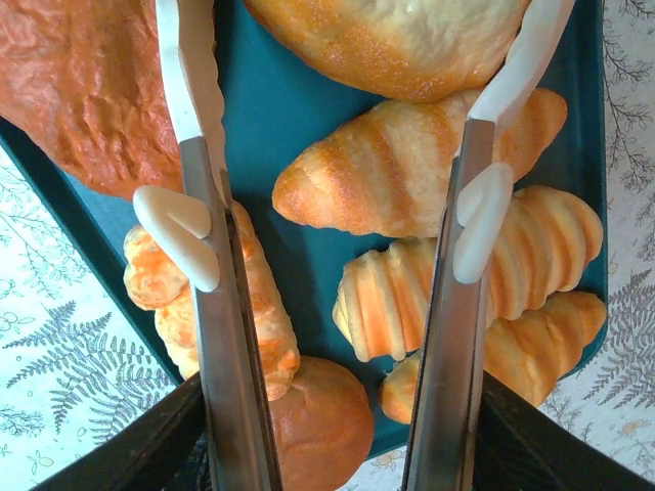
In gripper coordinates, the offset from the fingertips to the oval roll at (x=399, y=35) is 2.0cm to the right, 7.6cm up and 7.4cm forward.
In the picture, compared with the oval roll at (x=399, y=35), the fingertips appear lower.
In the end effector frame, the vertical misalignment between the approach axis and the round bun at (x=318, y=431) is 11.3cm down.
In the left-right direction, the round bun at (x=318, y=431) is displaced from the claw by 0.8cm to the left.
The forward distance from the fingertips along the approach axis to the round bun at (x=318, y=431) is 7.6cm.
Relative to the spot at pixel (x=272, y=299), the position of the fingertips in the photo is lower.
